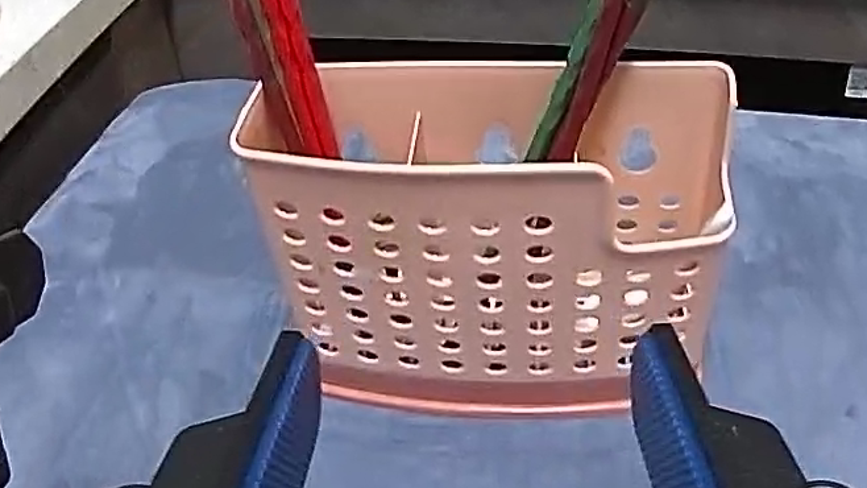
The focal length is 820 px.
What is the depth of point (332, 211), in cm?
30.0
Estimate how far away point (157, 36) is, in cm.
74.5
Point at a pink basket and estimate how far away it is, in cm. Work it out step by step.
Position in the image: (452, 278)
Edges: (266, 237), (729, 237)
Size in pixels = 729 − 266 = 463 px
Actual size ≈ 17.8 cm
Depth = focal length × actual size / size in pixels = 820 × 17.8 / 463 = 31.5 cm
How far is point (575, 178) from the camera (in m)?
0.271
